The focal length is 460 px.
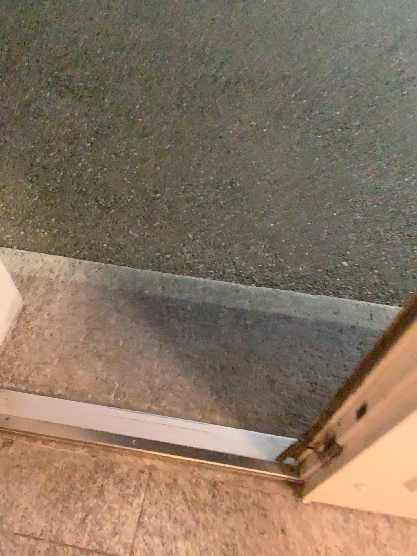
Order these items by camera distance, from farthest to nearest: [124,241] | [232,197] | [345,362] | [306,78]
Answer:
[306,78] → [232,197] → [124,241] → [345,362]

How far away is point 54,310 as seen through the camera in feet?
4.59

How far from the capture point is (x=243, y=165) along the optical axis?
6.64 ft

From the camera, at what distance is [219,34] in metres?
2.64

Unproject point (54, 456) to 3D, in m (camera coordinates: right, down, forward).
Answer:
(-0.38, 0.46, 1.16)

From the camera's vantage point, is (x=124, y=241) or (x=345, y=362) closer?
(x=345, y=362)

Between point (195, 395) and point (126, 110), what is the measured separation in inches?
58.4

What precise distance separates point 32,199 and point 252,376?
3.69 feet

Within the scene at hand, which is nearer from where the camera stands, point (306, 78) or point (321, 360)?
point (321, 360)

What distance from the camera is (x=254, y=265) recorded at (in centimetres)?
172

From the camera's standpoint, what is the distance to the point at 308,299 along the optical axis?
1482 mm

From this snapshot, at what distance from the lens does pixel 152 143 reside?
6.78 feet

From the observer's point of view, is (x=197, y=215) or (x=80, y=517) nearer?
(x=80, y=517)

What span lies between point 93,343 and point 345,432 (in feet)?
2.57

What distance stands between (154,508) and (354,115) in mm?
2001

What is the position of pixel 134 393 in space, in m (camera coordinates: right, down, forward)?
(-0.20, 0.33, 1.25)

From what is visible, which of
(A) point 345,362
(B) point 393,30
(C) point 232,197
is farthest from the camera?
(B) point 393,30

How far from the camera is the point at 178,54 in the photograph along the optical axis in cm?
249

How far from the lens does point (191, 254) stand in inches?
67.5

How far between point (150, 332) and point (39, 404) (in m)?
0.36

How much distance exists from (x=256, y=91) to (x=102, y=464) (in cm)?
192

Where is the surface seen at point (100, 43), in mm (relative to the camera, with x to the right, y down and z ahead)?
(-580, -1232, 2490)

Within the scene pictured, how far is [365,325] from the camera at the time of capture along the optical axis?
4.55 ft
